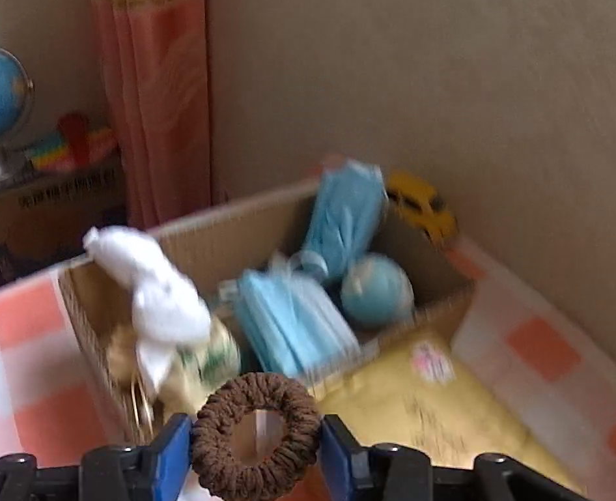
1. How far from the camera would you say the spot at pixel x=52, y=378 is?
11.2 in
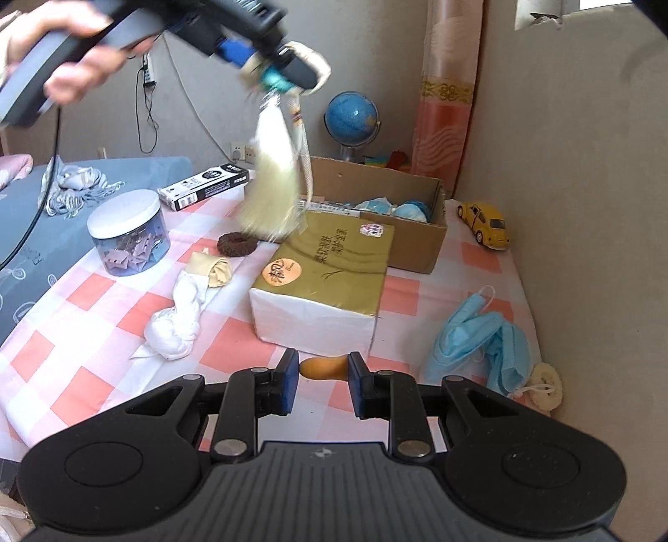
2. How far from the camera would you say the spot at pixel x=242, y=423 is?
2.6 in
